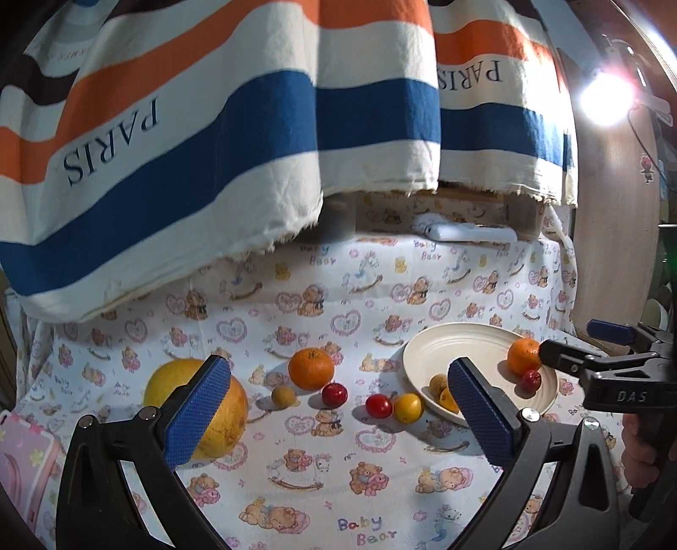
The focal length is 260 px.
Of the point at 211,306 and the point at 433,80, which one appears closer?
the point at 433,80

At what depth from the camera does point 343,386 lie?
252mm

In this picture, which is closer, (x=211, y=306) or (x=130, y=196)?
(x=130, y=196)

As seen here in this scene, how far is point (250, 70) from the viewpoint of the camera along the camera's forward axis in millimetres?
126

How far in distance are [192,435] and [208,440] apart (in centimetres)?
10.2

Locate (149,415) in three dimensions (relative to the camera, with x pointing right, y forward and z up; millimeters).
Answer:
(-61, 60, -44)

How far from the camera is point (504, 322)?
1.176 feet

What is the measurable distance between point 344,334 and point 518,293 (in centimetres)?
29.9

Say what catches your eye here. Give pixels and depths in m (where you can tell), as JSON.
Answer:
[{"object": "bright lamp", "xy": [603, 99]}, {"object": "longan", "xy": [282, 397], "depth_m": 0.234}, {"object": "grapefruit", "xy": [230, 406], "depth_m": 0.166}, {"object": "cream plate", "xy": [460, 343], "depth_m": 0.324}, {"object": "yellow fruit", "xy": [408, 408], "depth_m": 0.209}]

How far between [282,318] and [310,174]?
17.0 centimetres

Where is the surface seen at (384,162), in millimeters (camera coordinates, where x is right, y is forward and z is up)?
(43, 216, 109)

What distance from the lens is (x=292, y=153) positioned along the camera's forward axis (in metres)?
0.148

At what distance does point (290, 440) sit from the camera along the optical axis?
200 millimetres

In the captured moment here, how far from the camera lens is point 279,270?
0.878 ft

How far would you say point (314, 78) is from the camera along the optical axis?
0.173 metres

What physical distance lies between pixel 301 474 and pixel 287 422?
2.44 inches

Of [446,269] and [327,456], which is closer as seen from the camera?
[327,456]

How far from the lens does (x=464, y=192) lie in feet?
1.548
